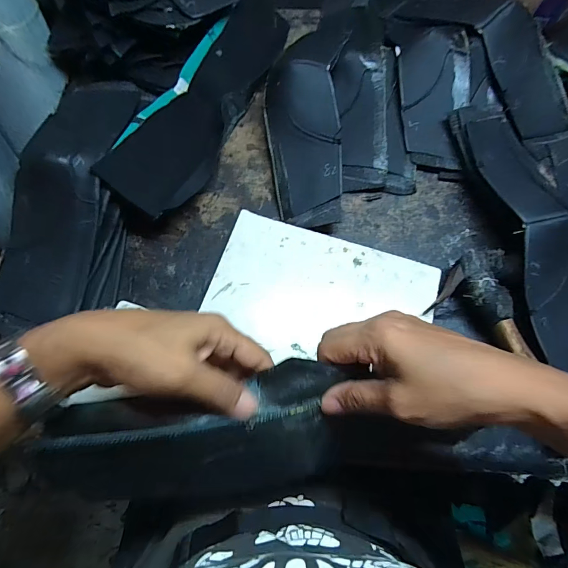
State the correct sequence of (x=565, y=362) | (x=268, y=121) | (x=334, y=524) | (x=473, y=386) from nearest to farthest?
(x=473, y=386) < (x=334, y=524) < (x=565, y=362) < (x=268, y=121)

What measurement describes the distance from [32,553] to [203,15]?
126.5cm

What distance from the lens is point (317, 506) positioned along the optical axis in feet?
1.018

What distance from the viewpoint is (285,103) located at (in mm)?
391

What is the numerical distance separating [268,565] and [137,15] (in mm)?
525

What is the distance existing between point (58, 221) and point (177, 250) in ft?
0.376

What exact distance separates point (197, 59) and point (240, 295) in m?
0.304

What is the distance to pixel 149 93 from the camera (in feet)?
1.464

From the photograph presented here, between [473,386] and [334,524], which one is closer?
[473,386]

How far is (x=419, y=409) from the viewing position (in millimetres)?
193

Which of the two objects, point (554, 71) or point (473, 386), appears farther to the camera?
point (554, 71)

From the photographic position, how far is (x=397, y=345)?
0.201 m

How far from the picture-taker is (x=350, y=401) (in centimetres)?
22.7

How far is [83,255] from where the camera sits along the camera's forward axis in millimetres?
338

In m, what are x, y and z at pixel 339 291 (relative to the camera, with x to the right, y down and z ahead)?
(0.056, 0.008, 0.349)

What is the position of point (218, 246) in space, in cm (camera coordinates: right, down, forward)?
(-7.3, -4.2, 39.0)

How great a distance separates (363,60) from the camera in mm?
428

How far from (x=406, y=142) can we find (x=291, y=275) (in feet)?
0.751

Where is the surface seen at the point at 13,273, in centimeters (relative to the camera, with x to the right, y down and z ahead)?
(-26.6, -1.1, 34.0)

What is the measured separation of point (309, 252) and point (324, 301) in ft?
0.182

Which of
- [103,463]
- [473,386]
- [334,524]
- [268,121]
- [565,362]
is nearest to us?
[473,386]

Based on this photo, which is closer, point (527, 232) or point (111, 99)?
point (527, 232)

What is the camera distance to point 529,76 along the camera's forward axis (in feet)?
1.402
